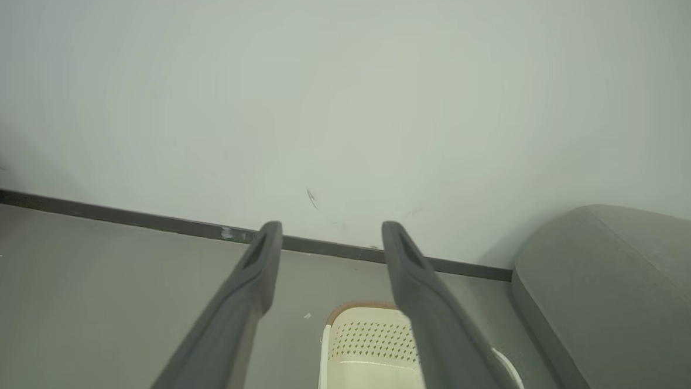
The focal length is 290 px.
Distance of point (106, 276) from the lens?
About 0.532 meters from the camera.

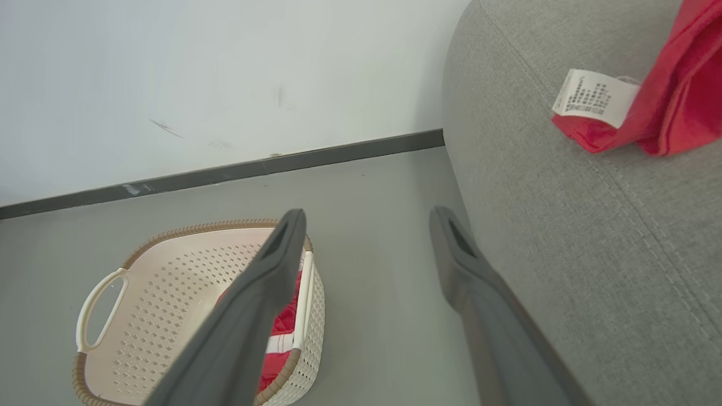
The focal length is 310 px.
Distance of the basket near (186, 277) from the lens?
About 0.496 meters from the camera.

